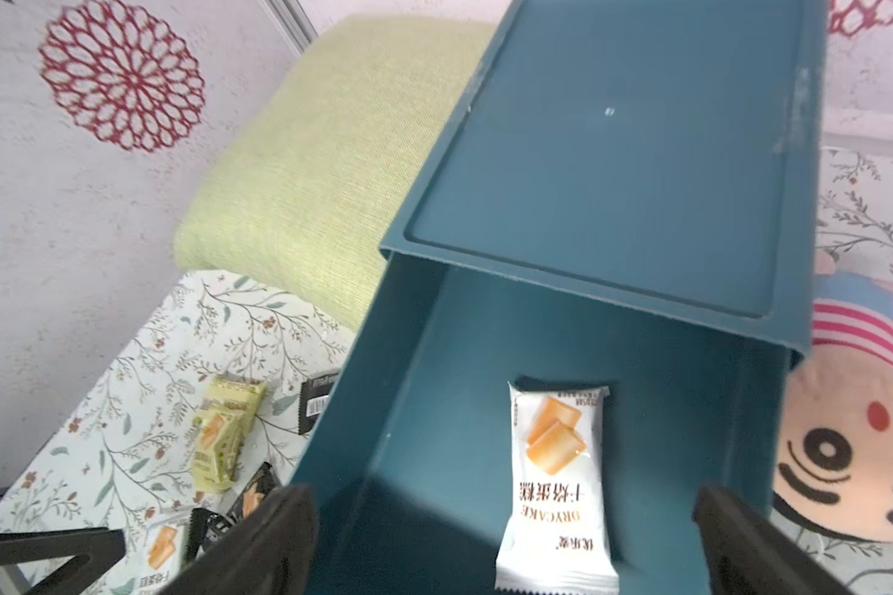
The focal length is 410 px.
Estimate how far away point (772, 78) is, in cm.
19.5
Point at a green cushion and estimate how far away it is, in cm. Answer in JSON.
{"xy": [298, 200], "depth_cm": 38.7}
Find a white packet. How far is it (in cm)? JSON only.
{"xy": [555, 552], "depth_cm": 18.2}
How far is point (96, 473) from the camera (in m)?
0.463
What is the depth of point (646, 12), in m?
0.240
